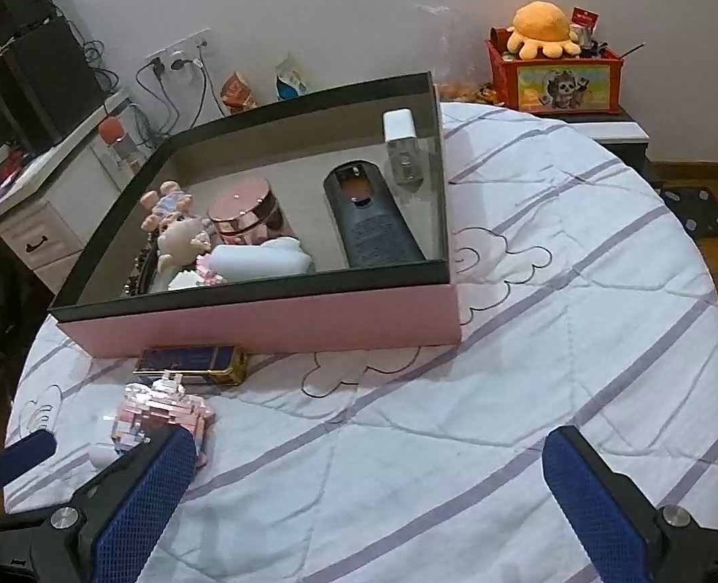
which one is more distant the surface at [199, 205] or the surface at [433, 87]
The surface at [199, 205].

Find the distance between the surface at [590, 21] and the camera. A rough figure will do.
33 in.

What distance separates the surface at [433, 87] from the surface at [677, 240]? A rough figure will do.
8 in.

Quick one: depth of the surface at [336, 232]? A rough figure will do.
11 in.

Depth to the surface at [677, 240], please. A rough figure will do.
8 in.

Tell me the distance between the surface at [199, 205] and the surface at [590, 21]. A rough figure will do.
44 in.

I'm wondering how far the surface at [100, 298] is from the surface at [433, 373]. A rough figure will do.
11 in.

depth of the surface at [433, 373]
A rough figure will do.
8 in.

